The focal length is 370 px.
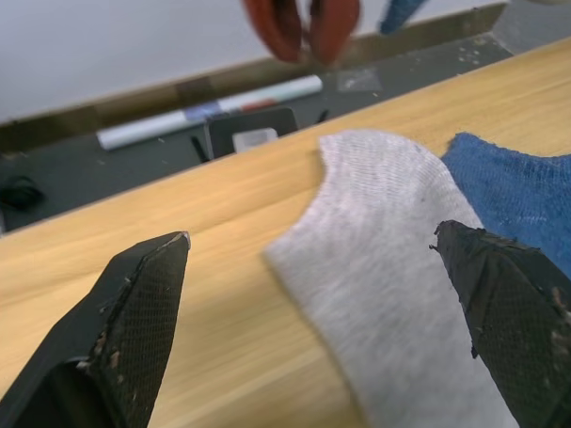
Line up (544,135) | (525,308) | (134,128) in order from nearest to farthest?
1. (525,308)
2. (544,135)
3. (134,128)

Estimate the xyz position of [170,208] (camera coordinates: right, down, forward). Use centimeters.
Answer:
(-5.5, -0.3, 17.7)

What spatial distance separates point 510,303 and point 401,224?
91 millimetres

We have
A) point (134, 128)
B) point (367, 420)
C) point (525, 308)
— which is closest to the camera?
point (525, 308)

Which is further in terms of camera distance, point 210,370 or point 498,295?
point 210,370

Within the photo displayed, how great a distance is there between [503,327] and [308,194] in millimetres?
111

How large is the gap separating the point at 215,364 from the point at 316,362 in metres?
0.038

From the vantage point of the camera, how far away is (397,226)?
6.38 inches

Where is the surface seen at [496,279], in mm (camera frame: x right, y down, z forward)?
(44, 14, 77)

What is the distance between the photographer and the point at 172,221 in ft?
0.568

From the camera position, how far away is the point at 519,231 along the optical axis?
0.164m

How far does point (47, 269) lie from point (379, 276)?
0.466 ft

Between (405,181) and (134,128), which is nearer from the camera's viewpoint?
(405,181)

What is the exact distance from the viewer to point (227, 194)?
17.8 centimetres

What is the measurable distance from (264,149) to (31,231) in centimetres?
11.6

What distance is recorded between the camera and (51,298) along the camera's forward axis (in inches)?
6.03

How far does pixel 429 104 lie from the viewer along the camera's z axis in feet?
0.661

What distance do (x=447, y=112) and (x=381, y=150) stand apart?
2.20 inches

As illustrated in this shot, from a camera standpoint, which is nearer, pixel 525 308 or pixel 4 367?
pixel 525 308

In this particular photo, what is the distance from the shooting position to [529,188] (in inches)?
6.84

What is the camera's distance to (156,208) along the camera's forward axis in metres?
0.177

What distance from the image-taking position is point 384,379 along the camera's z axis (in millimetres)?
134

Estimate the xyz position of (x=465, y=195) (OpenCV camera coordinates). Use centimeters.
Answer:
(8.5, -0.9, 17.4)
